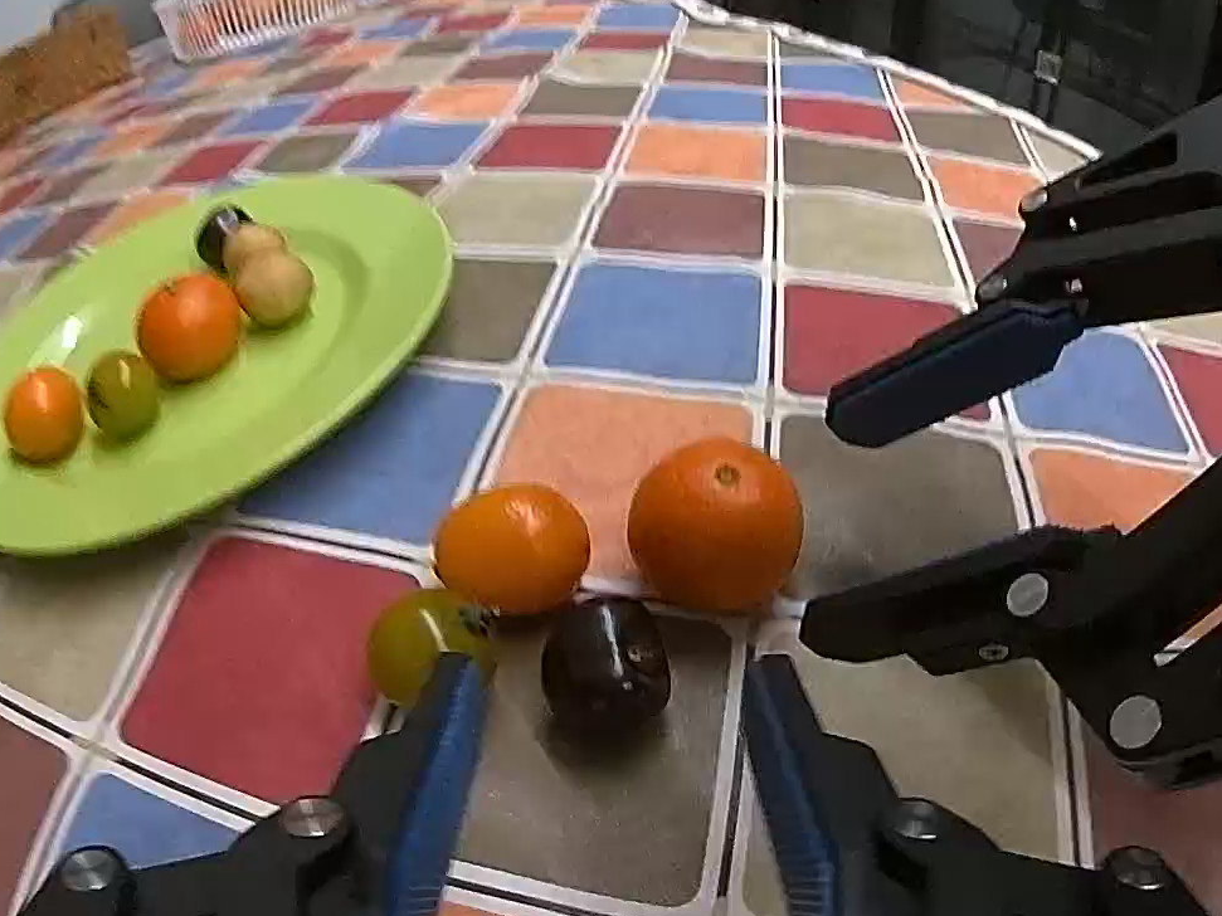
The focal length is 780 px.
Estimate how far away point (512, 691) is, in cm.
16.7
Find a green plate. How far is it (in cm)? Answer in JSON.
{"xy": [358, 366], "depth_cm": 22.4}
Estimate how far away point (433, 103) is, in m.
0.44
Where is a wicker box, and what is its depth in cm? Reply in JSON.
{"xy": [30, 89], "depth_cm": 61.1}
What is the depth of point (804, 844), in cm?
8.1
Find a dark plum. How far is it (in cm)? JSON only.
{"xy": [605, 662], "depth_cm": 14.9}
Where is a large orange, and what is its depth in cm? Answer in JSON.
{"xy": [716, 524], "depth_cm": 16.1}
